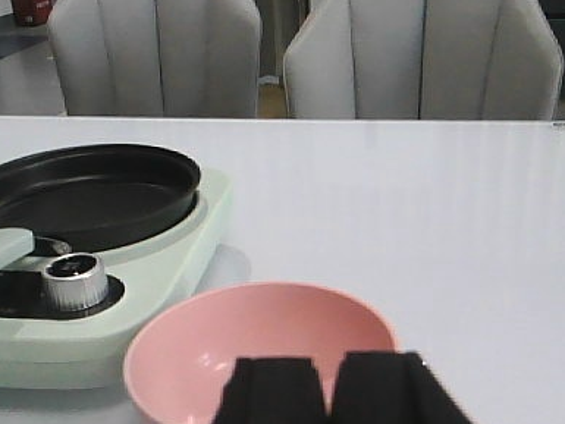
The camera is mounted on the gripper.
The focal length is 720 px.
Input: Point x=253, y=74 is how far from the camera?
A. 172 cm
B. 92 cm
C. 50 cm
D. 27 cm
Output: A
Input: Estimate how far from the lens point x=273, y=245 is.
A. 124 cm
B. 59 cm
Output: B
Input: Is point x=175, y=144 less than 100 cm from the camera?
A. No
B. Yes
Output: B
